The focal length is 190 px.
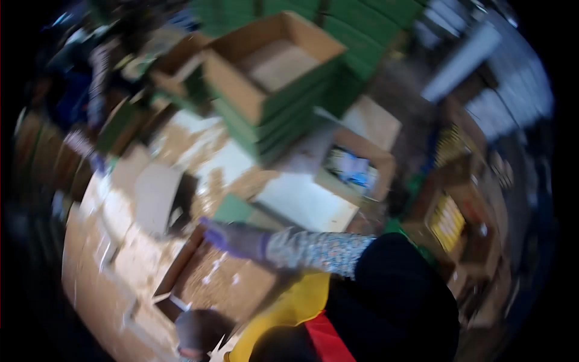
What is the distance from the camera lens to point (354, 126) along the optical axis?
76.1 centimetres

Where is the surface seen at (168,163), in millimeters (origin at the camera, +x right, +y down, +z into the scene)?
(-500, -55, 689)

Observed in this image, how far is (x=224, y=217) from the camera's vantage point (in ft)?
1.671

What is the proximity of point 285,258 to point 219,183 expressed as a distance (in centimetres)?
45.4

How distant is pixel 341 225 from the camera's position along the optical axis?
26.09 inches

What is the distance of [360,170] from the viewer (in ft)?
2.162

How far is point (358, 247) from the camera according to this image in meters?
0.311

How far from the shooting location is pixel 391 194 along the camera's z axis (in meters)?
1.323

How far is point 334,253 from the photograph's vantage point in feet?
1.034

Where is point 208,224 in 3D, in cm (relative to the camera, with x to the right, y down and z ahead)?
(-15.7, 10.2, 35.6)

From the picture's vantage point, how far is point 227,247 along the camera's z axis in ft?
1.059

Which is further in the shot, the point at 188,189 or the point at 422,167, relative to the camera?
the point at 422,167

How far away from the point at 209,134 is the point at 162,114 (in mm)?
262

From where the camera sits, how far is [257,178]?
0.682m

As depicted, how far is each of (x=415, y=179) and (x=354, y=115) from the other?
978 millimetres

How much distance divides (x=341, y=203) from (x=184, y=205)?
59.0 cm

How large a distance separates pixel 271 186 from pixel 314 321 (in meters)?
0.523

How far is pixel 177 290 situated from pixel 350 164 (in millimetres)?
696

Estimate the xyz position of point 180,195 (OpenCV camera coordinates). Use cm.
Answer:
(-38.6, 7.2, 61.2)
